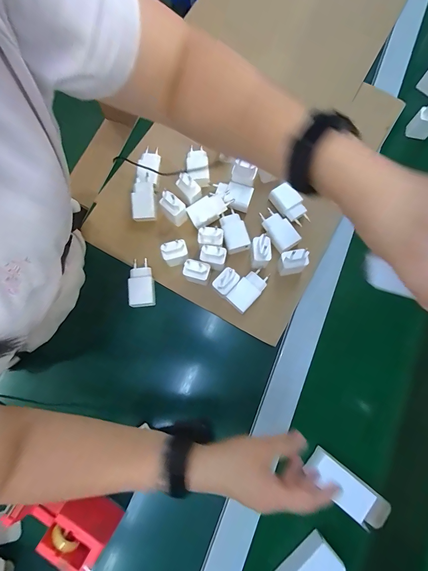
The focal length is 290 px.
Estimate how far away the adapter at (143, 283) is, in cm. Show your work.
Endpoints: (135, 259), (138, 307)
True size ≈ 7.9 cm
Apparent size = √((138 − 135)² + (307 − 259)²) = 48 px
Depth = focal length × true size ÷ apparent size = 290 × 7.9 ÷ 48 = 47.7 cm
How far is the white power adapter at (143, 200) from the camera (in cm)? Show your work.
Endpoints: (138, 178), (140, 221)
True size ≈ 7.6 cm
Apparent size = √((140 − 138)² + (221 − 178)²) = 43 px
Depth = focal length × true size ÷ apparent size = 290 × 7.6 ÷ 43 = 51.3 cm
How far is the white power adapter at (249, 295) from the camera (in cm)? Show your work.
Endpoints: (268, 277), (238, 311)
True size ≈ 7.4 cm
Apparent size = √((268 − 238)² + (311 − 277)²) = 45 px
Depth = focal length × true size ÷ apparent size = 290 × 7.4 ÷ 45 = 47.7 cm
